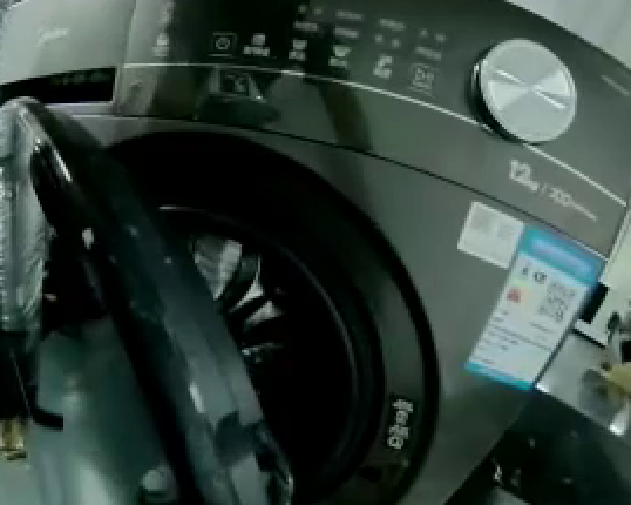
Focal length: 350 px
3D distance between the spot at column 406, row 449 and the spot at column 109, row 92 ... 394 mm
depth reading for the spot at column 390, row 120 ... 245 mm
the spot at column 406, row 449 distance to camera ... 281 mm
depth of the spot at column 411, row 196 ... 249 mm
